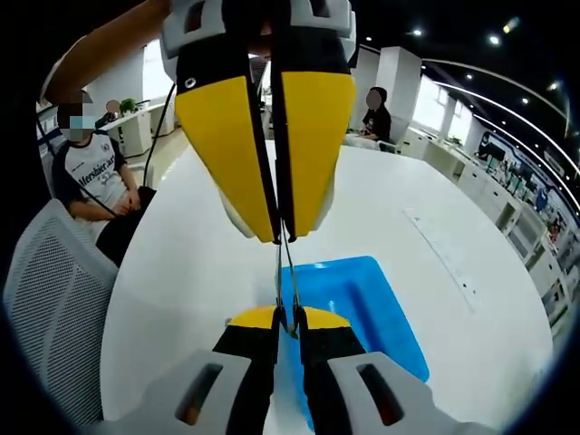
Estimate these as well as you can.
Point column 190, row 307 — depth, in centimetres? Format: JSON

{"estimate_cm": 18.9}

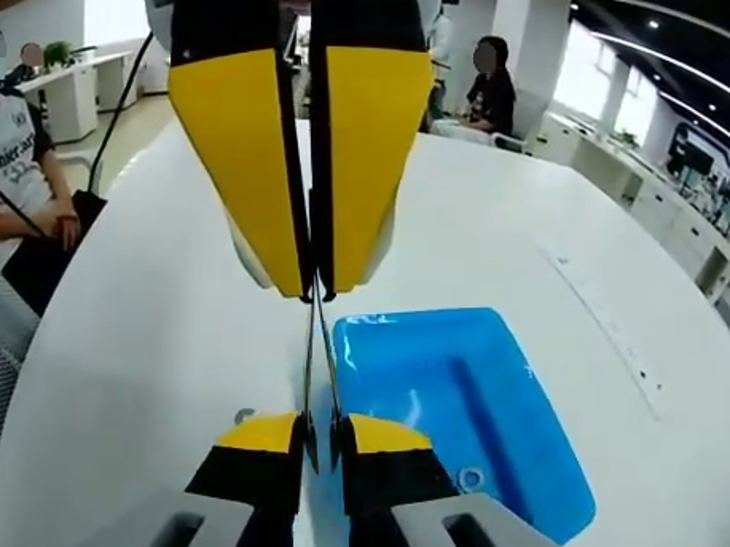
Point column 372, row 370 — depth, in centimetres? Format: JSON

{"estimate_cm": 22.9}

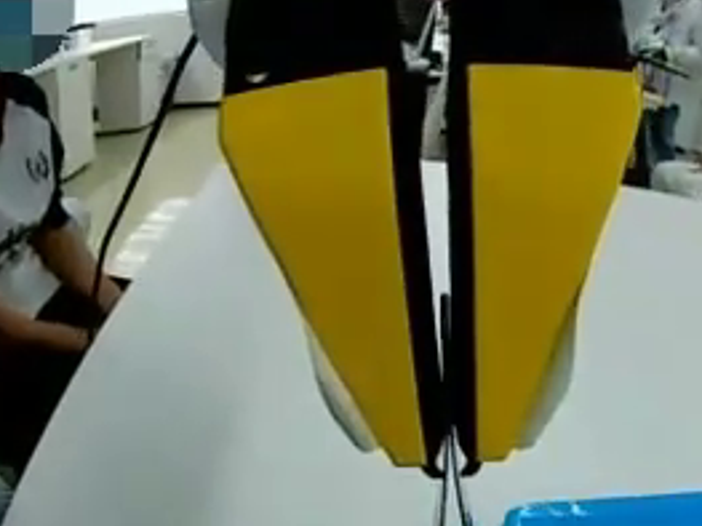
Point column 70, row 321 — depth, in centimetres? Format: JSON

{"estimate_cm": 79.9}

